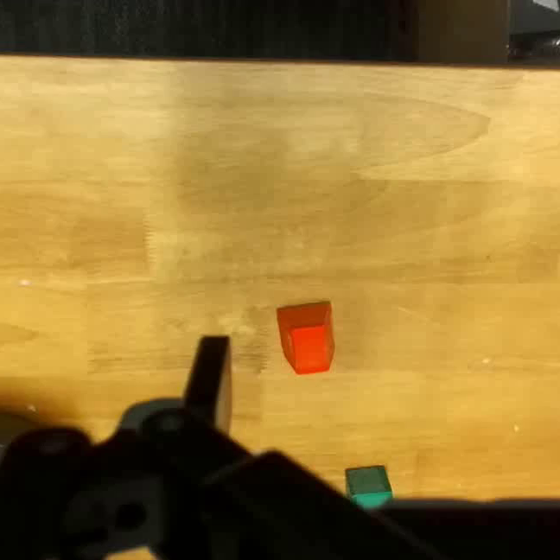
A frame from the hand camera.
Work out which of the orange block at (305, 321) and the green cube at (366, 478) is closer to the camera.
the orange block
the orange block at (305, 321) how wide
Measure in millimetres.
~37 millimeters
In the actual world, the green cube at (366, 478) is how far from the orange block at (305, 321)? Measure in millimetres.
~163 millimeters
